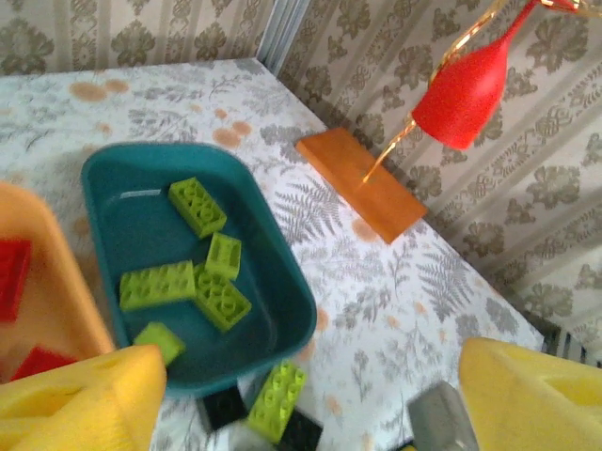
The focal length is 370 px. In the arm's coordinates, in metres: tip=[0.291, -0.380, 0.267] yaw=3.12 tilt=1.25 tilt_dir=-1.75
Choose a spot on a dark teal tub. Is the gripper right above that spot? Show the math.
Dark teal tub: at (122, 219)
Spot straight below the gripper: below the picture
Error right in the picture ≈ -0.097 m
Error up in the picture ≈ 0.222 m
Picture right, in the arm's axes = (cos(yaw), sin(yaw)) = (cos(3.12), sin(3.12)) = (-1.000, 0.022)
Picture up, in the arm's axes = (-sin(yaw), cos(yaw)) = (-0.022, -1.000)
Move = error right · picture right + error up · picture up = -0.097 · (-1.000, 0.022) + 0.222 · (-0.022, -1.000) = (0.092, -0.224) m
New position = tip + move = (0.291, -0.380) + (0.092, -0.224) = (0.383, -0.604) m
Length of the move = √(0.092² + (-0.224)²) = 0.242 m
Lined up (within 0.02 m)? 0.242 ≥ 0.02, so no
